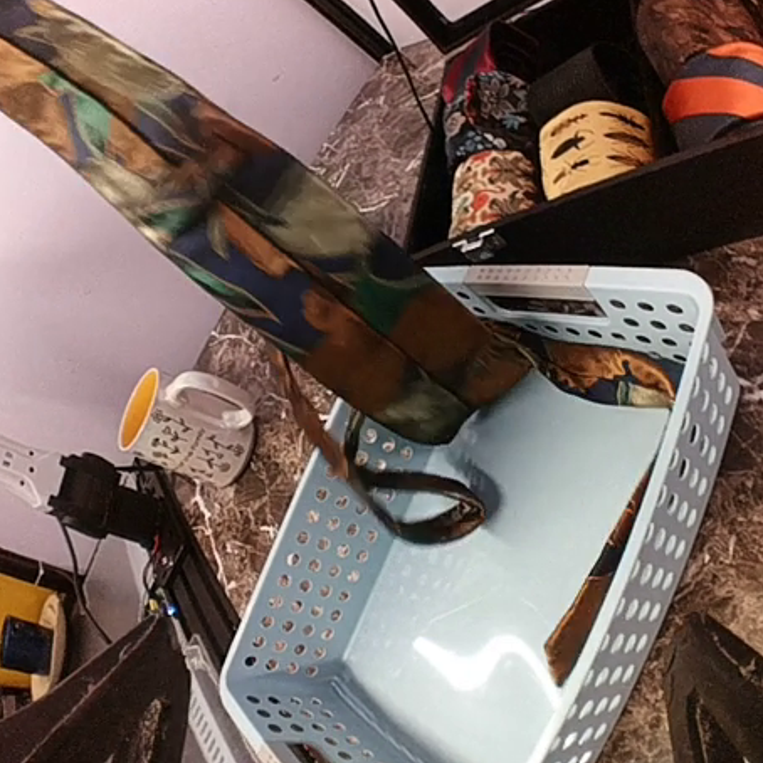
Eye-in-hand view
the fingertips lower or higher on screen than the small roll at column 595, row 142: lower
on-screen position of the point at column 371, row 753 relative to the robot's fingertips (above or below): below
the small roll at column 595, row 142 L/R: right
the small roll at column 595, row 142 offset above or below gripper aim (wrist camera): up: 7.0 cm
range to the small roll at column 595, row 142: 29.8 cm
